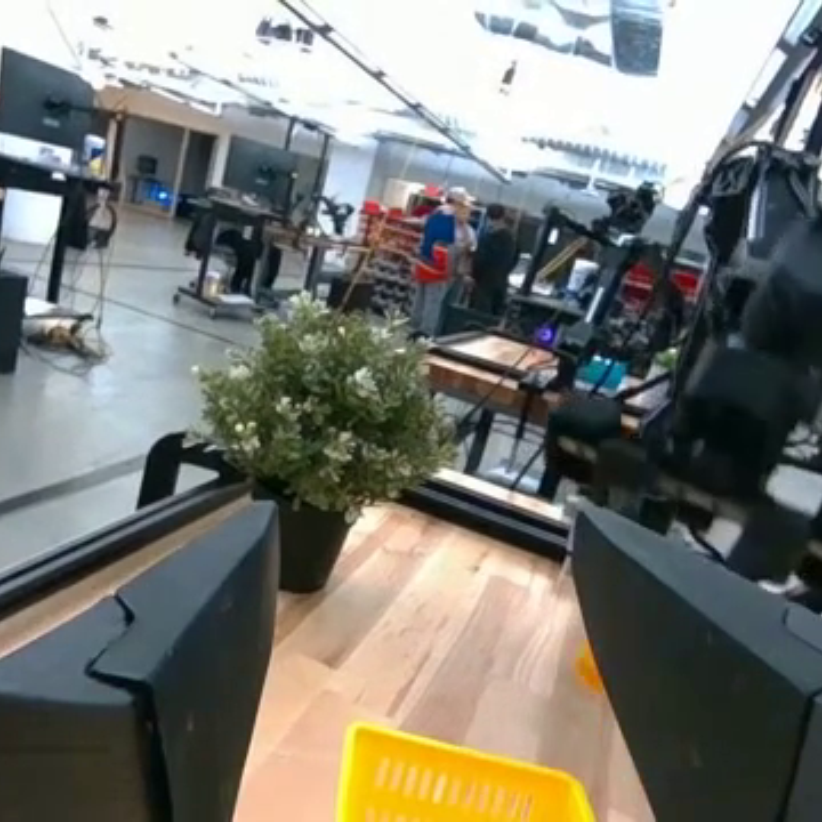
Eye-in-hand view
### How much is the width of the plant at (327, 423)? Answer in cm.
Just about 14.5 cm.

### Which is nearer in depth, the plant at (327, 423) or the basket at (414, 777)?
It's the basket.

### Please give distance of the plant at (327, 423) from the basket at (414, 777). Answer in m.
It's about 0.232 m.

